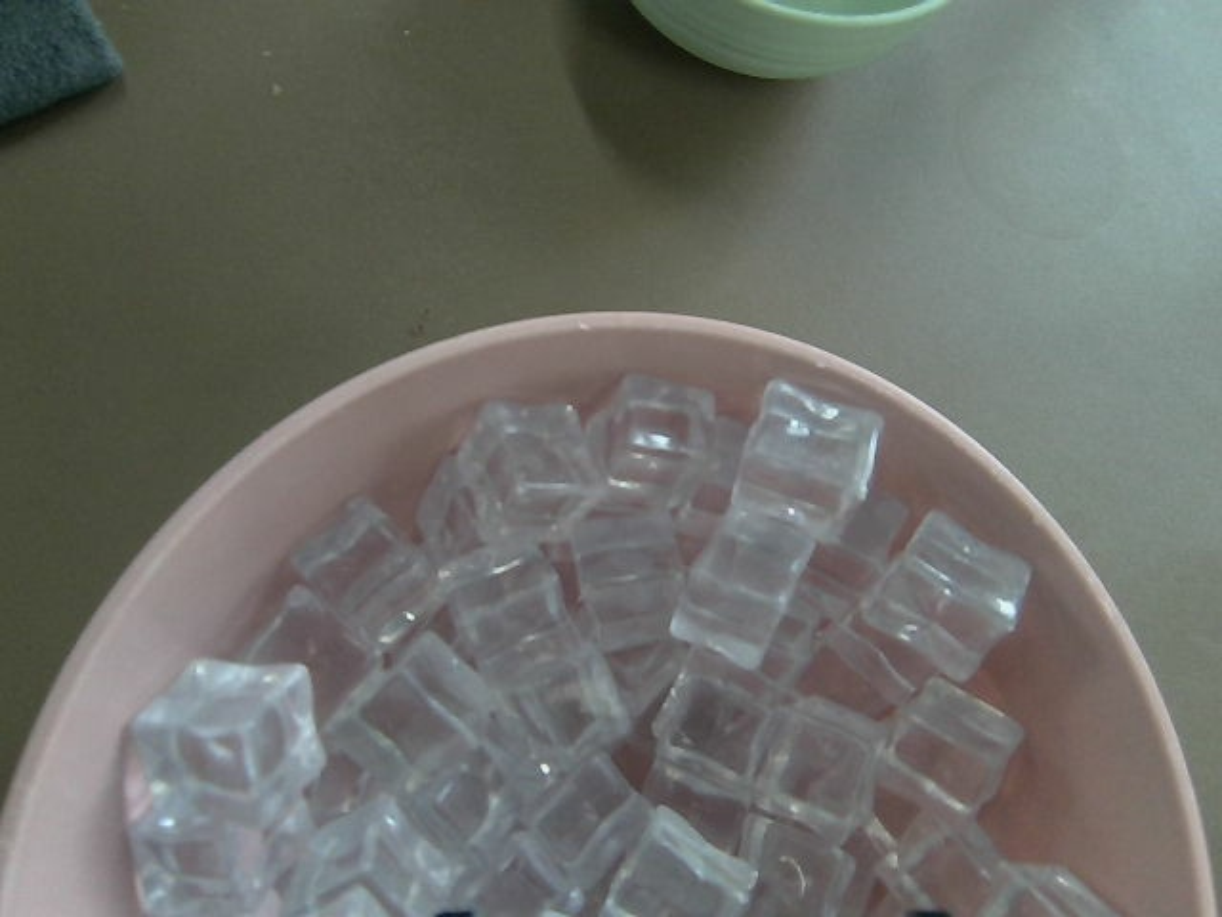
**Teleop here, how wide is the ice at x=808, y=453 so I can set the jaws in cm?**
2.5 cm

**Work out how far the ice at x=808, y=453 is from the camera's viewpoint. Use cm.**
17.6 cm

